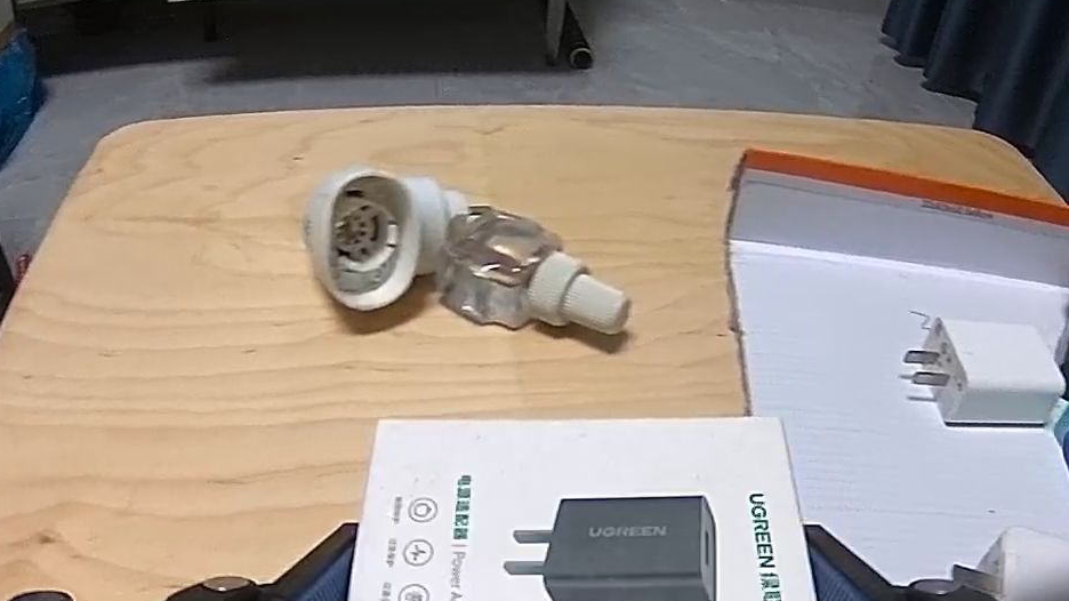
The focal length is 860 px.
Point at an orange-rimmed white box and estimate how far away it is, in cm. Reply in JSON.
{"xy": [845, 261], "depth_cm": 38.0}
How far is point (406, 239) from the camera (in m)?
0.314
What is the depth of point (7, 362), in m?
0.285
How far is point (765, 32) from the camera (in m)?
1.539
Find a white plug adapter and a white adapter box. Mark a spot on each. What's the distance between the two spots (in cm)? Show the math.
White plug adapter: pixel (990, 374), depth: about 29.8 cm
White adapter box: pixel (560, 595), depth: about 12.3 cm
Offset across the image: about 15.9 cm
Depth offset = 29.8 - 12.3 = 17.5 cm
Distance = sqrt(offset across the image^2 + depth offset^2) = sqrt(15.9^2 + 17.5^2) = 23.6 cm
